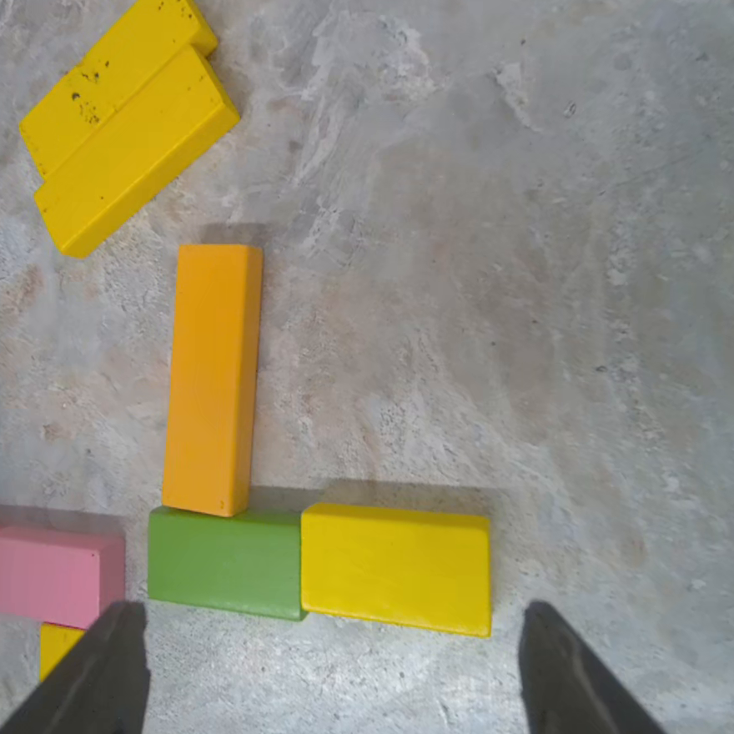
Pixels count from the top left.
Q: What distance separates the small yellow block at column 179, row 113 from the orange block at column 218, row 269?
(A) 0.013 metres (B) 0.029 metres (C) 0.060 metres
A: (C)
Q: Give your best guess for how wide the orange block at column 218, row 269 is.
(A) 0.021 metres (B) 0.032 metres
A: (B)
Q: How wide should I open the fingers to get around the small yellow block at column 179, row 113?
(A) 0.069 metres (B) 0.016 metres (C) 0.142 metres (D) 0.034 metres
A: (D)
